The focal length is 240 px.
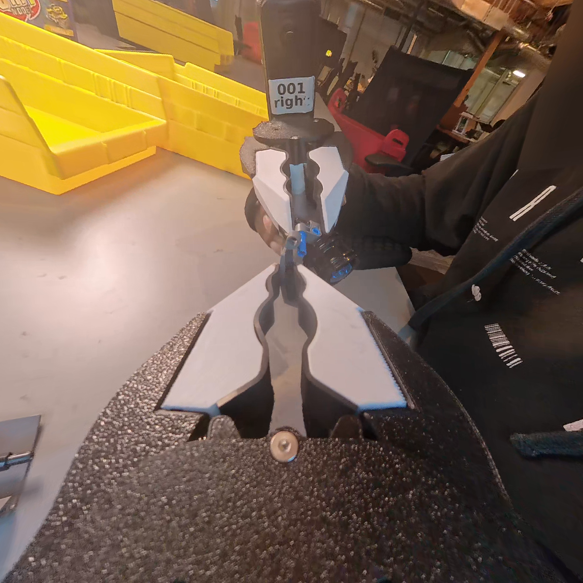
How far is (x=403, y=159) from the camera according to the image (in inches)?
41.89

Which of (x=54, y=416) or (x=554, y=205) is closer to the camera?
(x=54, y=416)

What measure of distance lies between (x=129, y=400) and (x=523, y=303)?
24.7 cm

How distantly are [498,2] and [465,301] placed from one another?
7.041 m

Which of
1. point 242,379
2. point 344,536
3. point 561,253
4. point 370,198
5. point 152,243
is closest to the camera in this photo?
point 344,536

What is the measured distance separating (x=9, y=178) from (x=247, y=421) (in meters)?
0.349

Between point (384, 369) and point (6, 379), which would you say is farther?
point (6, 379)

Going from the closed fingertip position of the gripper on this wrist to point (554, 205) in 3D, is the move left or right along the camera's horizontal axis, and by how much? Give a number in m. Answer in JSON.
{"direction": "right", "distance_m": 0.201}

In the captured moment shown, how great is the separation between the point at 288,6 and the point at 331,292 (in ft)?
0.663

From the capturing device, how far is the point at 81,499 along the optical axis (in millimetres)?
47

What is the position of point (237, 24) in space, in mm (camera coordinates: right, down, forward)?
(-763, -3797, 3481)

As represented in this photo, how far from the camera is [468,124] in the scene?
347.1cm

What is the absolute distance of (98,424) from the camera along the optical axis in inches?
2.40

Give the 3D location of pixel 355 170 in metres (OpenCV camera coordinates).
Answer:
(0.081, -0.153, 0.309)

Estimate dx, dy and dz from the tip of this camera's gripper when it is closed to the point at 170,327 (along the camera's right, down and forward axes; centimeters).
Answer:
(-9.7, 4.3, 4.4)

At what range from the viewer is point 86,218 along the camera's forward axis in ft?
0.830

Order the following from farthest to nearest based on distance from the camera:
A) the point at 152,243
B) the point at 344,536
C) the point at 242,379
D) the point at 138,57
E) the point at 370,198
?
1. the point at 138,57
2. the point at 370,198
3. the point at 152,243
4. the point at 242,379
5. the point at 344,536

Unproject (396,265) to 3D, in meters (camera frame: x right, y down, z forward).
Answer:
(0.163, -0.040, 0.379)

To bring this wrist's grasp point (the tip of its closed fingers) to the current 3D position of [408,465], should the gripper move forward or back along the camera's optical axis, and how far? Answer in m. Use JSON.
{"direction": "back", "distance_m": 0.103}

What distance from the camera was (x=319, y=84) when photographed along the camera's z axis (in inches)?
129.03

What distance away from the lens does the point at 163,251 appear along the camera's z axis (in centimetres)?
25.3

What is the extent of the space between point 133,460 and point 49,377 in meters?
0.150

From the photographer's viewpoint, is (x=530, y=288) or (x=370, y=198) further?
(x=370, y=198)

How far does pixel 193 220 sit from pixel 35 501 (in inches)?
10.53

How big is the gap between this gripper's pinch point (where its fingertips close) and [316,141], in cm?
12.8

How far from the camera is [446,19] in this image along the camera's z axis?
4367 mm

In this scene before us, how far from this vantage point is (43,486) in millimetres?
119
